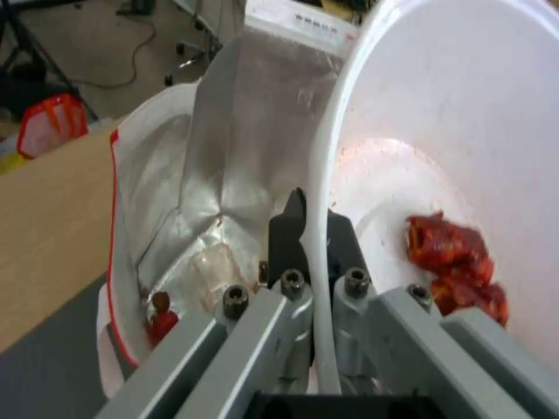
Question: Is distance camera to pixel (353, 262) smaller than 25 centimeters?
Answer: Yep

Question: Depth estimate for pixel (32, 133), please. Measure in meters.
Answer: 1.185 meters

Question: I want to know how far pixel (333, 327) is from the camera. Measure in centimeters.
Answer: 10.2 centimeters

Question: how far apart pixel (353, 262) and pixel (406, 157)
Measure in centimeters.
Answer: 13.1 centimeters

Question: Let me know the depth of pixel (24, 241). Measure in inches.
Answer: 18.4 inches

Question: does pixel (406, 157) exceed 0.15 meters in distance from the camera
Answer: Yep

